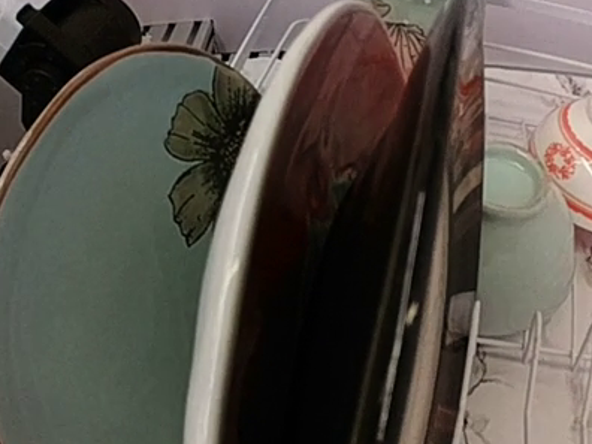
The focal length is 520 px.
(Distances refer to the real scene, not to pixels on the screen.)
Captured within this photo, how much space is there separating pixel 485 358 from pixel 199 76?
22.3 centimetres

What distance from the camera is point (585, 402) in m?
0.254

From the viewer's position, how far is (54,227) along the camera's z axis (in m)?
0.121

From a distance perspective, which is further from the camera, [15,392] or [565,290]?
[565,290]

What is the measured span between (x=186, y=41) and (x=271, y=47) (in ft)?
0.301

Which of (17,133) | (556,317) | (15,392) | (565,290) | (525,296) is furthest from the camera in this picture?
(17,133)

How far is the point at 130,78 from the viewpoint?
14.1cm

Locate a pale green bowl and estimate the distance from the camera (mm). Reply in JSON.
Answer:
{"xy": [520, 239], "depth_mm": 237}

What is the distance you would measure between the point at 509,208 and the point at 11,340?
0.217 meters

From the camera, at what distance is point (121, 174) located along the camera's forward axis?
0.453 feet

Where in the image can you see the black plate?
[417,232]

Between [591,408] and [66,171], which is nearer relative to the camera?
[66,171]

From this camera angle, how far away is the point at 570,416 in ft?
0.825

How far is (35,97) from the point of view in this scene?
11.28 inches

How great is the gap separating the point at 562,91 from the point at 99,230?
43.7 cm

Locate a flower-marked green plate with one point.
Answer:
(96, 322)

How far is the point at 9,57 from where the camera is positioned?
0.895 ft

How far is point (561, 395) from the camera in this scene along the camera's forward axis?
0.851 ft

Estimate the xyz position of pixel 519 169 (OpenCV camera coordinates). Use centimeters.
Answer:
(11.6, -2.8, 25.1)

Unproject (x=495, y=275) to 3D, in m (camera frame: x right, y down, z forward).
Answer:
(0.099, 0.026, 0.243)
